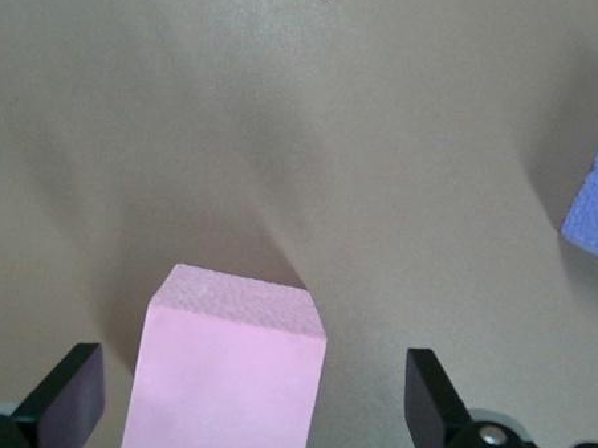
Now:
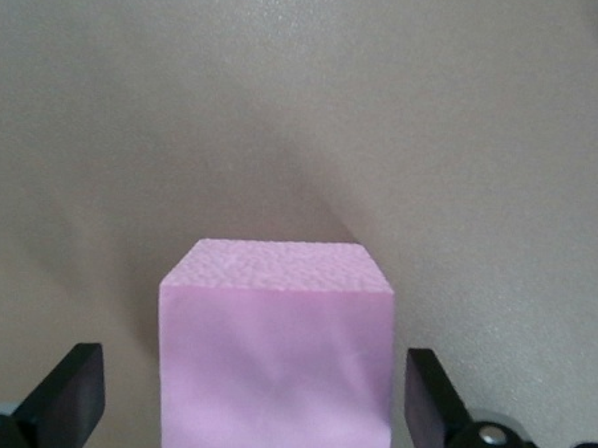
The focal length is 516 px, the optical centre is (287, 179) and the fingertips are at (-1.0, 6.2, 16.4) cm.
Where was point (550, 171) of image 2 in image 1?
[468, 258]
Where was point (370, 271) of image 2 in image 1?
[312, 318]
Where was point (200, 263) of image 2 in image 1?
[179, 288]
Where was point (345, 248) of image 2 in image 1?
[295, 293]
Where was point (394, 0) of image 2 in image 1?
[371, 100]
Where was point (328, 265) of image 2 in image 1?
[280, 307]
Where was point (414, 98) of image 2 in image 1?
[372, 181]
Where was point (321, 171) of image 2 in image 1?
[286, 225]
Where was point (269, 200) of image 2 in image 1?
[240, 241]
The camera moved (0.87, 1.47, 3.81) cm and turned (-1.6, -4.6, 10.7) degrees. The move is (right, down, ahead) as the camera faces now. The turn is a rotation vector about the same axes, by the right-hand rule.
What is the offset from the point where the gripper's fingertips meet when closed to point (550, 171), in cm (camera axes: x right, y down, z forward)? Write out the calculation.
Same point in image 1: (468, 258)
Lens distortion: small
With the camera's turn undone = (468, 258) rotated by (1.6, 4.6, -10.7) degrees = (526, 206)
Disparity in y = 206 − 171 = 35 px
Pixels from centre = 206 − 179 = 27 px
Depth = (focal length × move down − pixels from centre × move ahead) / disparity = (516 × 1.47 − 27 × 3.81) / 35 = (758.52 − 102.87) / 35 = 655.65 / 35 = 18.7 cm
Right of the camera = (x − centre x) × depth / focal length = (550 − 287) × 18.7 / 516 = 9.5 cm
Down from the camera = (y − centre y) × depth / focal length = (171 − 179) × 18.7 / 516 = -0.3 cm
From the fingertips = (right, down, depth) − fingertips = (9.5, -0.3, 18.7) − (-1.0, 6.2, 16.4) = (10.5, -6.5, 2.3) cm
Between the fingers? no
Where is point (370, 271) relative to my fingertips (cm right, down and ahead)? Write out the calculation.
Same point in image 1: (312, 318)
Lens distortion: small
With the camera's turn undone = (312, 318) rotated by (1.6, 4.6, -10.7) degrees = (377, 293)
Disparity in y = 293 − 271 = 22 px
Pixels from centre = 293 − 179 = 114 px
Depth = (focal length × move down − pixels from centre × move ahead) / disparity = (516 × 1.47 − 114 × 3.81) / 22 = (758.52 − 434.34) / 22 = 324.18 / 22 = 14.7 cm
Right of the camera = (x − centre x) × depth / focal length = (370 − 287) × 14.7 / 516 = 2.4 cm
Down from the camera = (y − centre y) × depth / focal length = (271 − 179) × 14.7 / 516 = 2.6 cm
From the fingertips = (right, down, depth) − fingertips = (2.4, 2.6, 14.7) − (-1.0, 6.2, 16.4) = (3.4, -3.6, -1.7) cm
Between the fingers? no
